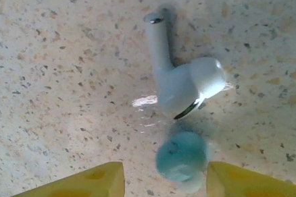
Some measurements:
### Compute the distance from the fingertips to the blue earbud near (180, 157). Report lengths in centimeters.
approx. 0.8cm

